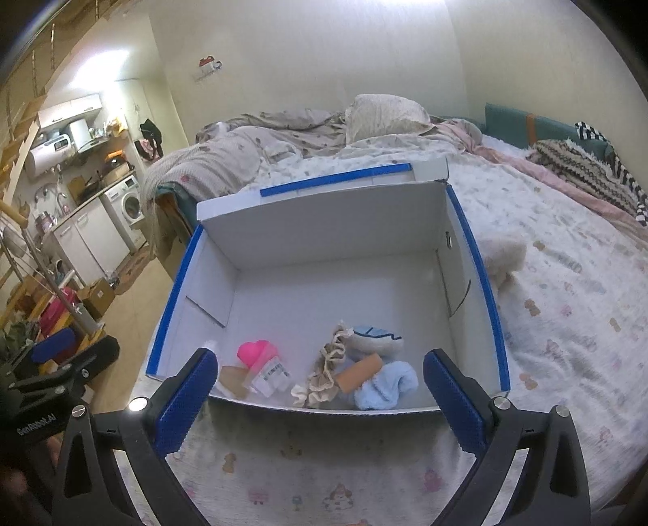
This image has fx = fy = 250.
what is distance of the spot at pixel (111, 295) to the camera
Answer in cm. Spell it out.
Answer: one hundred fifty-seven centimetres
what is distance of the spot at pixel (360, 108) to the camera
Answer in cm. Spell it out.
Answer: ninety-eight centimetres
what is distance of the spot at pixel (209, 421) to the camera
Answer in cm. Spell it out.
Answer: twenty-six centimetres
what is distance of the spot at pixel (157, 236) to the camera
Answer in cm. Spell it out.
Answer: sixty-six centimetres
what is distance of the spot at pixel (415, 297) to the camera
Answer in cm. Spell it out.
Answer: thirty centimetres
